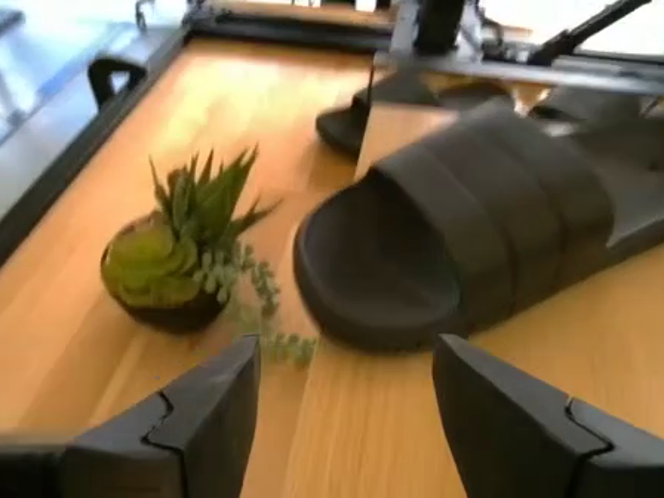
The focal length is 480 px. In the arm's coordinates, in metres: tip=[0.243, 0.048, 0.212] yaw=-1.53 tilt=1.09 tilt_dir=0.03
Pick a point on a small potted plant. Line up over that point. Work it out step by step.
Small potted plant: at (178, 260)
Where the gripper would land: (333, 479)
Error right in the image ~ -0.098 m
Error up in the image ~ 0.172 m
Image right, in the arm's axes = (cos(yaw), sin(yaw)) = (cos(-1.53), sin(-1.53)) = (0.041, -0.999)
Image up, in the arm's axes = (-sin(yaw), cos(yaw)) = (0.999, 0.041)
Move = error right * image right + error up * image up = -0.098 * (0.041, -0.999) + 0.172 * (0.999, 0.041) = (0.168, 0.105) m
Target = tip + move = (0.243, 0.048) + (0.168, 0.105) = (0.411, 0.153) m
Distance to move = sqrt(0.168**2 + 0.105**2) = 0.198 m
Lined up before moving (within 0.02 m)? 0.198 >= 0.02, so no
